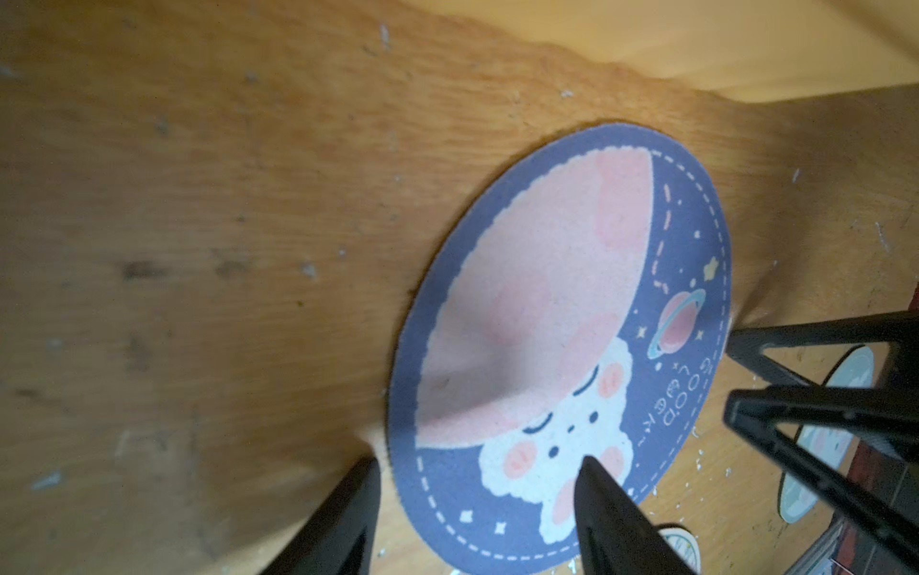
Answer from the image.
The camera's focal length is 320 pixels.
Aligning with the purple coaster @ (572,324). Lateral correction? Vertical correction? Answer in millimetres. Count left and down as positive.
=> [-39, -25]
